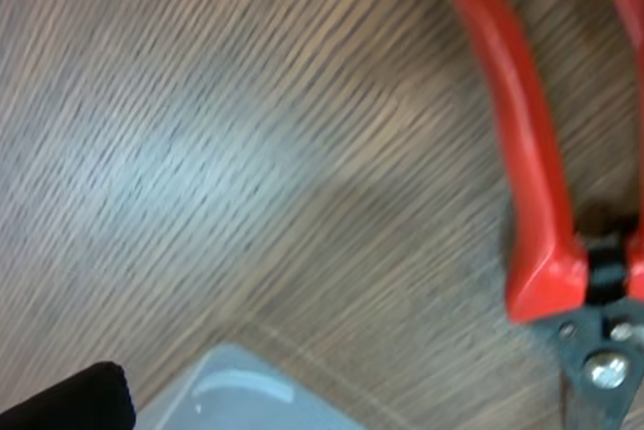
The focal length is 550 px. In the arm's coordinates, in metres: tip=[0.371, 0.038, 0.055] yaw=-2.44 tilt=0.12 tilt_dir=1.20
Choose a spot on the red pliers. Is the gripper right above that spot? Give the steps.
Red pliers: at (604, 293)
Where the gripper would land: (419, 203)
Error right in the image ≈ 0.052 m
Error up in the image ≈ -0.018 m
Image right, in the arm's axes = (cos(yaw), sin(yaw)) = (cos(-2.44), sin(-2.44)) = (-0.764, -0.645)
Image up, in the arm's axes = (-sin(yaw), cos(yaw)) = (0.645, -0.764)
Move = error right × image right + error up × image up = 0.052 × (-0.764, -0.645) + (-0.018) × (0.645, -0.764) = (-0.051, -0.020) m
Target = tip + move = (0.371, 0.038) + (-0.051, -0.020) = (0.320, 0.018) m
Length of the move = √((-0.051)² + (-0.020)²) = 0.055 m
Lined up (within 0.02 m)? 0.055 ≥ 0.02, so no
